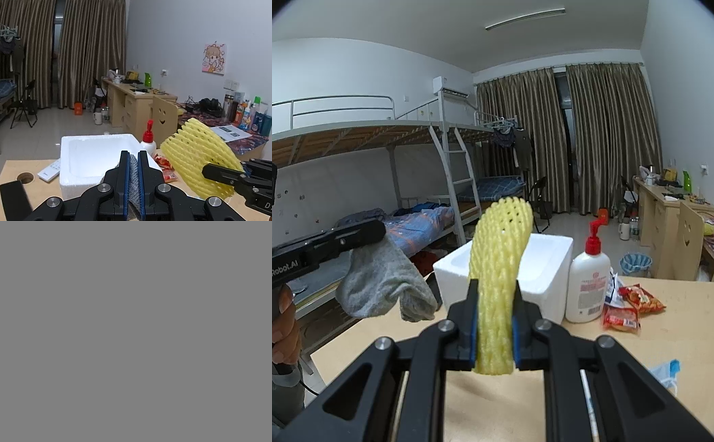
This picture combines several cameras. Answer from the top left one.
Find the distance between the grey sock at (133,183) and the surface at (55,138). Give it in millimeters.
That's roughly 2343 millimeters.
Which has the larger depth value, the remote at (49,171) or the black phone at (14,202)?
The remote.
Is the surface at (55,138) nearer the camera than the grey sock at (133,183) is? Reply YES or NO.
NO
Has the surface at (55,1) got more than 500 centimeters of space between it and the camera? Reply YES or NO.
NO
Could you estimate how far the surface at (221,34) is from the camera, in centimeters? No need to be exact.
131 centimeters from the camera.
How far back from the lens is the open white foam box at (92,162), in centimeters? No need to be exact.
Estimated at 39 centimeters.
